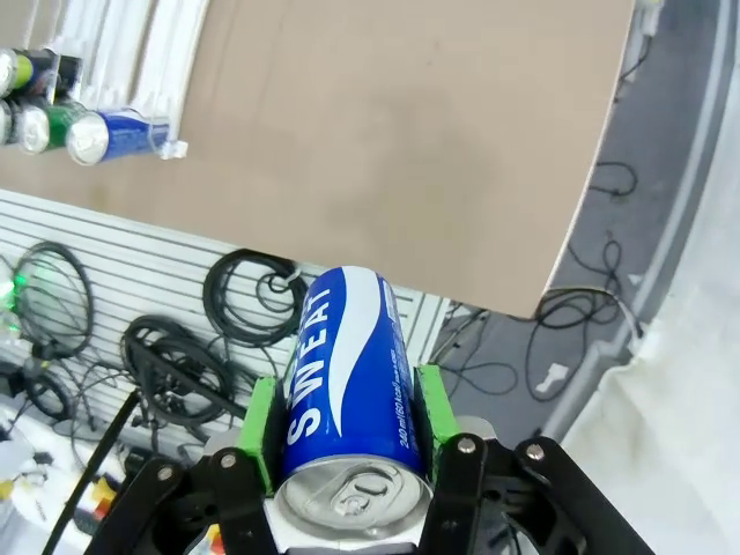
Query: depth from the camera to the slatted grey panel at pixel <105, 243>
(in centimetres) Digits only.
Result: 64.7
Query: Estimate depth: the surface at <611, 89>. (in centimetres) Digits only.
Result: 41.4
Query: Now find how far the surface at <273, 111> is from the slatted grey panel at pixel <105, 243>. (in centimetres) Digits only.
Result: 43.8
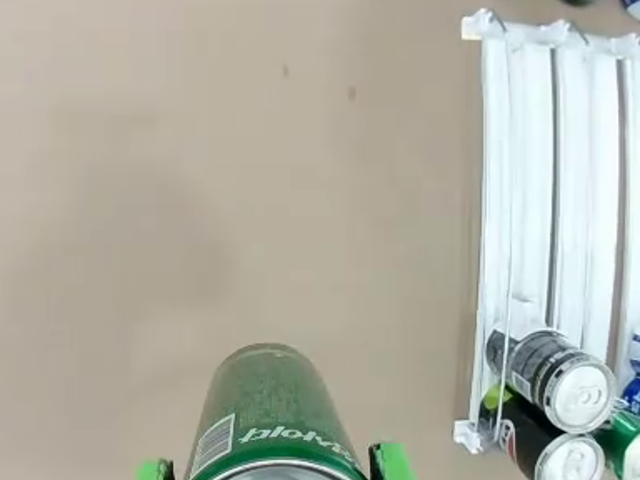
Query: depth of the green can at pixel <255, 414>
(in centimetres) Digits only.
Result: 15.3
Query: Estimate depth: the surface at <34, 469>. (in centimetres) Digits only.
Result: 49.6
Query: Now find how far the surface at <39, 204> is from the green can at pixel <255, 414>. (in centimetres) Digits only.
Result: 40.4
